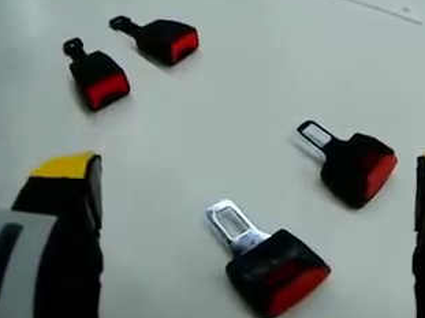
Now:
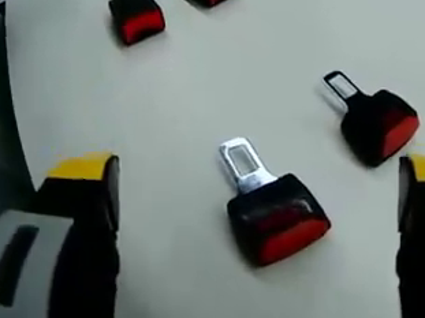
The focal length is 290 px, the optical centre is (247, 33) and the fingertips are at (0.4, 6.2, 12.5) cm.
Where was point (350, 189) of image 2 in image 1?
[341, 232]
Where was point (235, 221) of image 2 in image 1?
[237, 282]
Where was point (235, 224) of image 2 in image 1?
[238, 284]
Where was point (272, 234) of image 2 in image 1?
[278, 288]
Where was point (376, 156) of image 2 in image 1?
[360, 198]
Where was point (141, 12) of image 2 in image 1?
[104, 77]
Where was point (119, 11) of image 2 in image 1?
[81, 75]
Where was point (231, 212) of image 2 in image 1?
[231, 273]
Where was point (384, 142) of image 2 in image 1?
[366, 184]
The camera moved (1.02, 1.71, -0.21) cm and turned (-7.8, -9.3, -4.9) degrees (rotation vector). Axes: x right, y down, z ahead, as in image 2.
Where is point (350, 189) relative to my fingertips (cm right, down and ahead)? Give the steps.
Same point in image 1: (341, 232)
Lens distortion: significant, but it mostly cancels in the depth
Corrected for the turn = (341, 232) rotated by (7.8, 9.3, 4.9) degrees = (370, 197)
Shift in x = 370 - 350 = 20 px
Pixels from centre = 370 - 247 = 123 px
Depth = (focal length * move right - pixels from centre * move ahead) / shift = (290 * 1.02 - 123 * (-0.21)) / 20 = (295.8 - (-25.83)) / 20 = 321.63 / 20 = 16.1 cm
Right of the camera: about 6.7 cm
Down from the camera: about 10.2 cm
Offset = (right, down, depth) - fingertips = (6.7, 10.2, 16.1) - (0.4, 6.2, 12.5) = (6.3, 4.0, 3.6) cm
Would closing now pinch that exact spot? no
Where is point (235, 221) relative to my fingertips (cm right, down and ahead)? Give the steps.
Same point in image 1: (237, 282)
Lens distortion: too large to triangulate
Depth: about 13.6 cm
Right of the camera: about -0.7 cm
Down from the camera: about 10.4 cm
Offset = (right, down, depth) - fingertips = (-0.7, 10.4, 13.6) - (0.4, 6.2, 12.5) = (-1.1, 4.2, 1.1) cm
Would closing now pinch that exact spot? no
